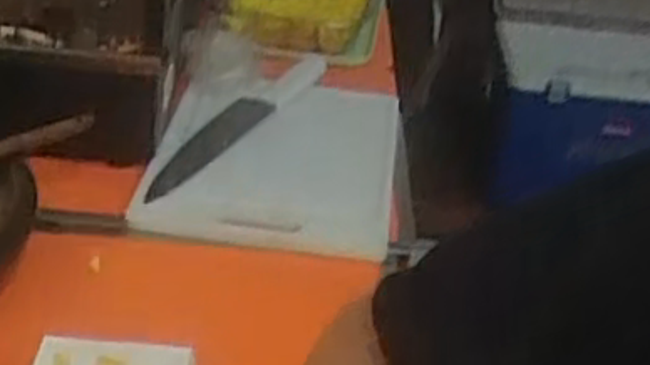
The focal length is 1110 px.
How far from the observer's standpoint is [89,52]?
1.103 m

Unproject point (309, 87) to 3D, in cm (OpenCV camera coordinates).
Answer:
(-1.9, -11.3, 132.2)

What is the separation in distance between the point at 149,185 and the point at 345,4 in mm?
440

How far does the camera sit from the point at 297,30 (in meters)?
1.370

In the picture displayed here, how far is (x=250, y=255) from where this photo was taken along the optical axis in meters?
1.004

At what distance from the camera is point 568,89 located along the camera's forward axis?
2403 millimetres

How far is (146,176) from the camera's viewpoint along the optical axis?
3.678ft

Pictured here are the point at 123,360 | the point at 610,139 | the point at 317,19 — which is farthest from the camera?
the point at 610,139

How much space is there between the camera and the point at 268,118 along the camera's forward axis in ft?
4.103

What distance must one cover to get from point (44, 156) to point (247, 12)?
395mm

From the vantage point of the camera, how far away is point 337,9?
141.4 centimetres

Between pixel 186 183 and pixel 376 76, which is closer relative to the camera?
pixel 186 183

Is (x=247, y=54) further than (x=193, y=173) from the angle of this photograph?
Yes

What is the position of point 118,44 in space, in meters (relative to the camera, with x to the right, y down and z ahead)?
(-0.204, -0.137, 1.079)

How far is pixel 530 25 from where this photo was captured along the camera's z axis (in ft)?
7.805

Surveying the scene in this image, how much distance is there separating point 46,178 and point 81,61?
0.125 m

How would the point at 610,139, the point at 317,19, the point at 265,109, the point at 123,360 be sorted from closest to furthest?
the point at 123,360, the point at 265,109, the point at 317,19, the point at 610,139

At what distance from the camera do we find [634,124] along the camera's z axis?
241.9 cm

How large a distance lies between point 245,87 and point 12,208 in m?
0.377

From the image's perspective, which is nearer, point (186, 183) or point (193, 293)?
point (193, 293)

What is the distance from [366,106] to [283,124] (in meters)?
0.111

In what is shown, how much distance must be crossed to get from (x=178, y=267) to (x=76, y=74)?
26.9cm

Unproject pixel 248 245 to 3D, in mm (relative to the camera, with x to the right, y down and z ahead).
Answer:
(-71, 58, 1024)
